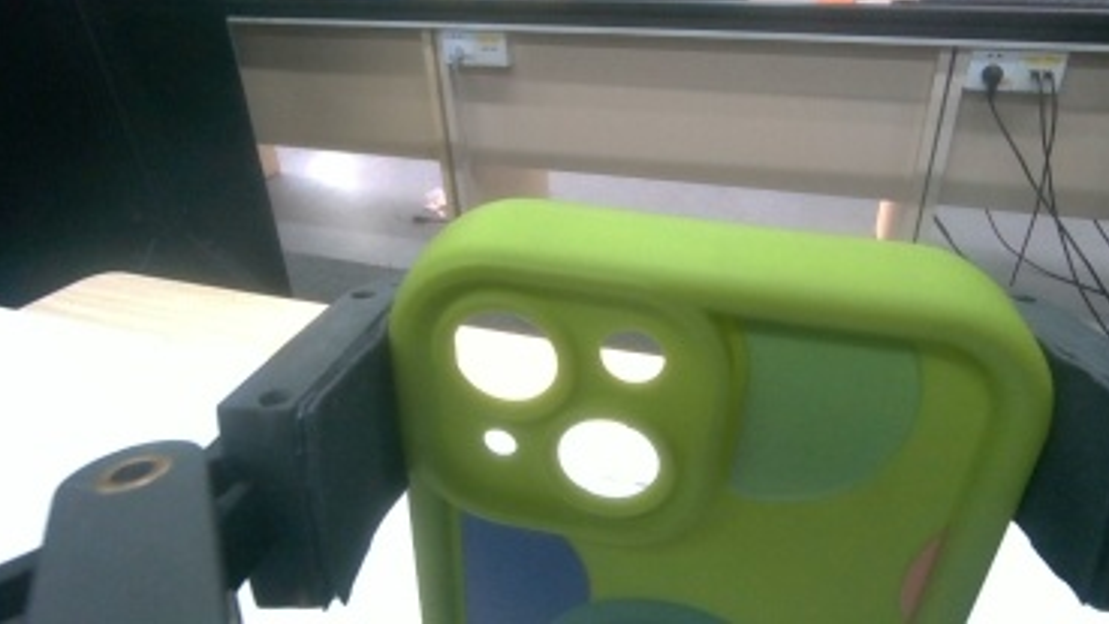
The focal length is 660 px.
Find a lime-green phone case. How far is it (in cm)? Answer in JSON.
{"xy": [724, 414], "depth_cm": 7.7}
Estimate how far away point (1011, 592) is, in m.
0.283
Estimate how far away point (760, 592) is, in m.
0.087
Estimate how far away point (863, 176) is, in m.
1.518
